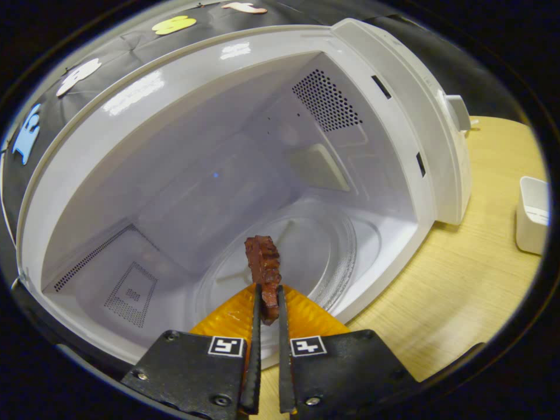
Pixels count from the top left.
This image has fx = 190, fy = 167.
true distance the spot at pixel <251, 208> to the open microwave near <402, 146>: 0.290 m
the spot at pixel <419, 241> distance to camera: 0.152 m
closer: the open microwave near <402, 146> or the spot at pixel <391, 307>: the open microwave near <402, 146>
range the spot at pixel <419, 241> to the spot at pixel <354, 209>: 0.091 m
the spot at pixel <251, 208> distance to camera: 0.356 m
depth gap the spot at pixel <354, 209> vs the spot at pixel <375, 221>: 0.032 m
